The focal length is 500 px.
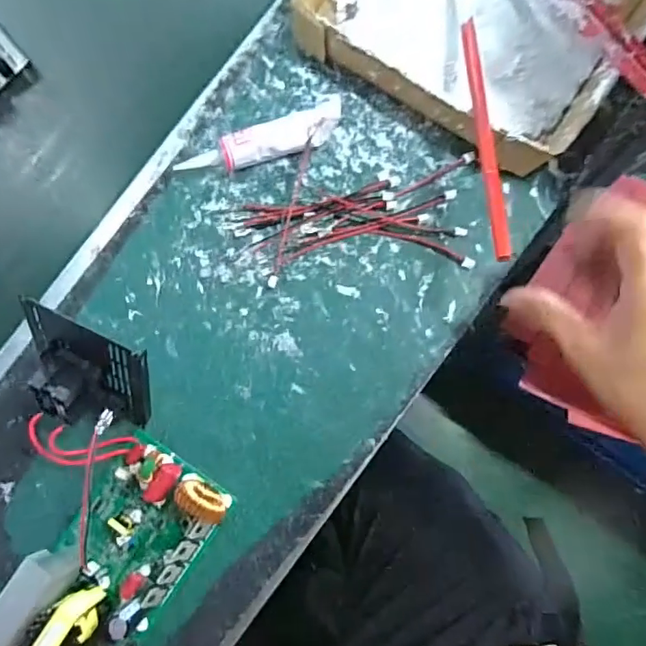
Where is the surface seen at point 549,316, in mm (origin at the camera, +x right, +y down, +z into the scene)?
(141, -2, 328)

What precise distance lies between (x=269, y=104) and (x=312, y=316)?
0.181 m

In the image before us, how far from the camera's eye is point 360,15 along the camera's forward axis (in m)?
0.449

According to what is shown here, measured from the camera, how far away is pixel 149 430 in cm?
37.9

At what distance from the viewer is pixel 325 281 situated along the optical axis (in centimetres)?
40.2

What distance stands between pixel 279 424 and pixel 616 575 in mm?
980

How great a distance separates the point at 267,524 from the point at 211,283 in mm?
193

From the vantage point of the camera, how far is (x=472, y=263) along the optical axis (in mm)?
401

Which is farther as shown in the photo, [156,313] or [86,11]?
[86,11]

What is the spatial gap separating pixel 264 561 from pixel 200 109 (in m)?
0.368

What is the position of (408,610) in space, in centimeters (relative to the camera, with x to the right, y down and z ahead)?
(8.7, 29.6, 49.4)

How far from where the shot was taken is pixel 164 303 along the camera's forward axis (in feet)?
1.317

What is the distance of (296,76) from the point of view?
1.439ft

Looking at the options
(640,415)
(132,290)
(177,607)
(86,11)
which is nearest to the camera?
(640,415)

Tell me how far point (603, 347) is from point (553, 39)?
0.879 feet

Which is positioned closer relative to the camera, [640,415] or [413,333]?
[640,415]

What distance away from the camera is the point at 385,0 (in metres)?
0.452

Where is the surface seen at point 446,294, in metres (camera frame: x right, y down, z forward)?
(0.093, -0.019, 0.397)

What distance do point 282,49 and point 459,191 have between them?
19.0cm

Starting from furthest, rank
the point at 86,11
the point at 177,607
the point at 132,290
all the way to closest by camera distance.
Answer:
the point at 86,11
the point at 132,290
the point at 177,607

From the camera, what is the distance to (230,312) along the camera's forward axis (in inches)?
15.67

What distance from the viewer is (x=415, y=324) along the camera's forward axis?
39.4cm

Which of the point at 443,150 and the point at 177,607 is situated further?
the point at 443,150
